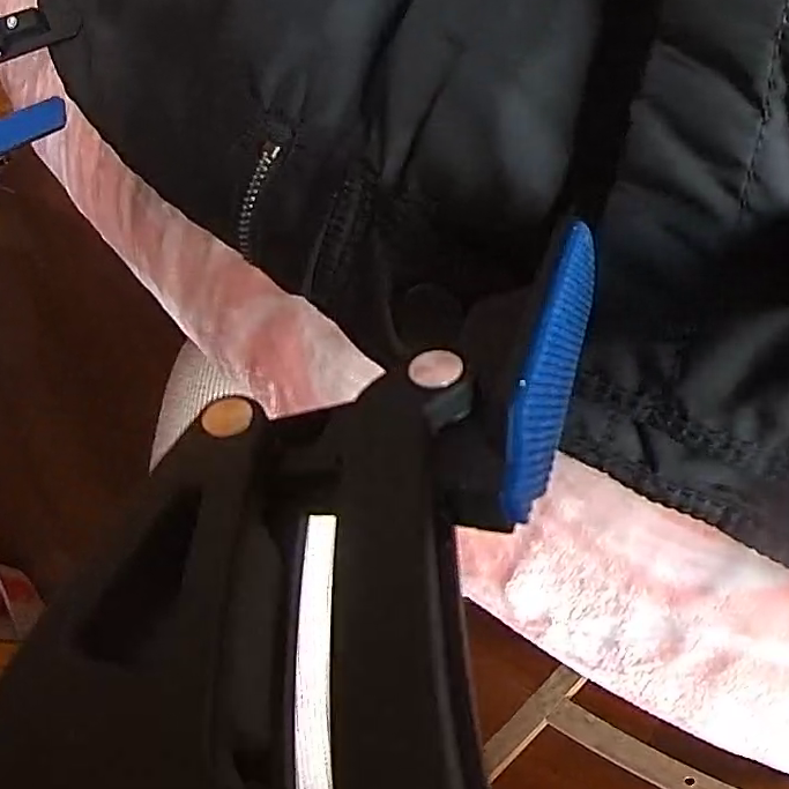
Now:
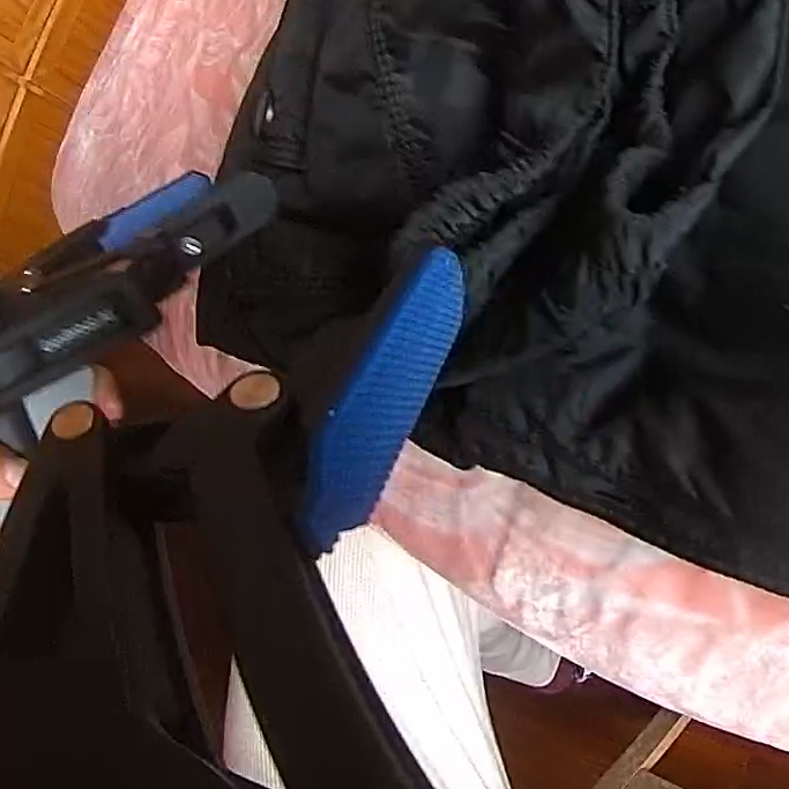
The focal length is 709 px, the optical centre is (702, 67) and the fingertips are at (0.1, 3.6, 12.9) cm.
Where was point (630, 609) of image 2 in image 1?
[728, 648]
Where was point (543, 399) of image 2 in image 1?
[675, 350]
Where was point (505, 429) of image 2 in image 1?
[598, 387]
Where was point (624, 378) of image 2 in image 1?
[788, 329]
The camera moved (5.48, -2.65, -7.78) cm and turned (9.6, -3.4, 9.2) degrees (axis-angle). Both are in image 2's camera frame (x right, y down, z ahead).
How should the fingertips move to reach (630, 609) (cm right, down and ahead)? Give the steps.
Match in image 1: (728, 648)
Lens distortion: too large to triangulate
Depth ≈ 16.7 cm
Right of the camera ≈ -2.2 cm
Down from the camera ≈ 16.4 cm
Offset = (right, down, depth) − fingertips = (-2.2, 16.4, 16.7) − (0.1, 3.6, 12.9) = (-2.3, 12.8, 3.8) cm
Between the fingers? no
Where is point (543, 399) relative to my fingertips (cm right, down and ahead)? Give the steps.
Match in image 1: (675, 350)
Lens distortion: too large to triangulate
Depth ≈ 18.8 cm
Right of the camera ≈ -4.7 cm
Down from the camera ≈ 9.7 cm
Offset = (right, down, depth) − fingertips = (-4.7, 9.7, 18.8) − (0.1, 3.6, 12.9) = (-4.8, 6.1, 5.9) cm
Between the fingers? no
